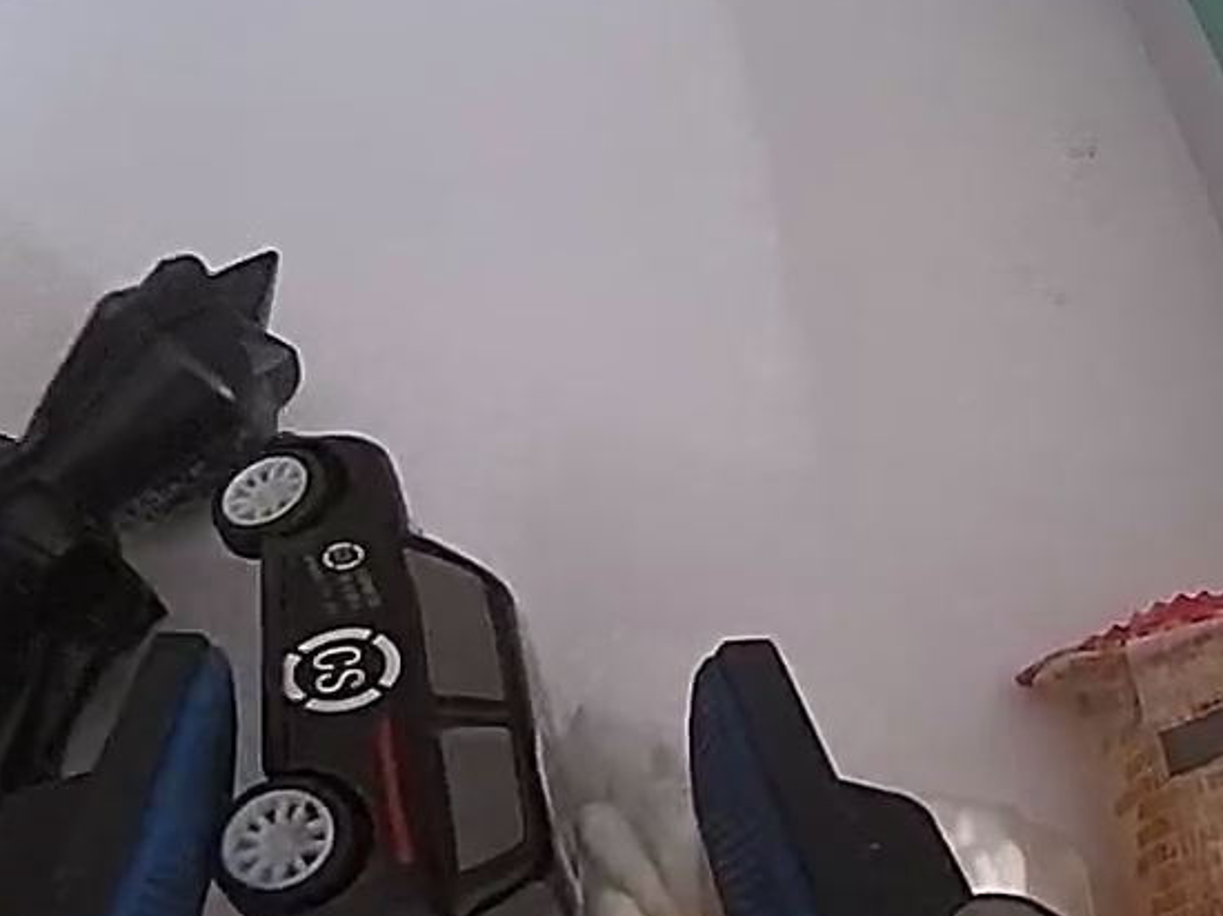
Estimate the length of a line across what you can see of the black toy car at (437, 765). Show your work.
True size ~ 2.6 cm
Endpoints: (256, 769), (539, 764)
Size in pixels = sqrt((539 - 256)**2 + (769 - 764)**2) = 283 px
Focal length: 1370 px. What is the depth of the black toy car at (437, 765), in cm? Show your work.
Depth = focal length * true size / size in pixels = 1370 * 2.6 / 283 = 12.6 cm
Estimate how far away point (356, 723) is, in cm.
12.0
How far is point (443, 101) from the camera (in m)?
0.212
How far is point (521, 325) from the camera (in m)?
0.188
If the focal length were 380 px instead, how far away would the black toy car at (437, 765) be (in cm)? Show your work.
Depth = focal length * true size / size in pixels = 380 * 2.6 / 283 = 3.5 cm
